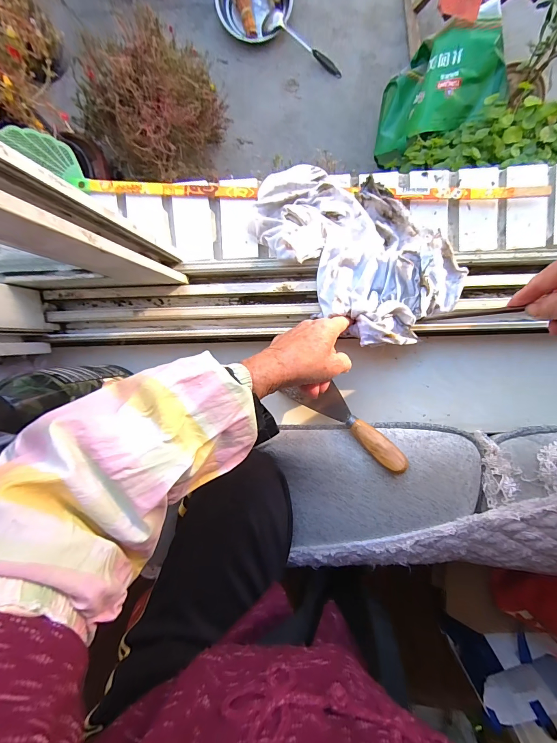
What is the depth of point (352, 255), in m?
0.345
